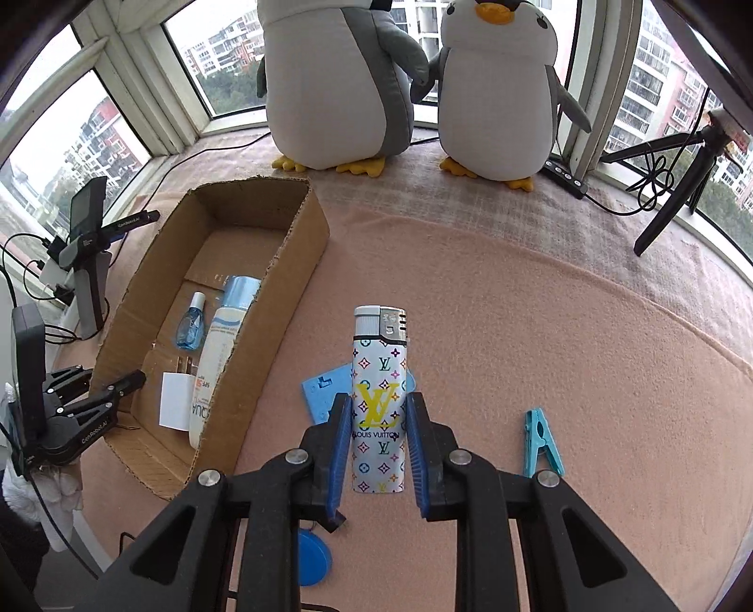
Depth reading at the pink tabletop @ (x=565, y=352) (inches)? Use a full sentence.
From where the picture was taken, the pink tabletop is about 7.7 inches away.
Does the patterned lighter fit in 0.4 inches of space side to side?
nope
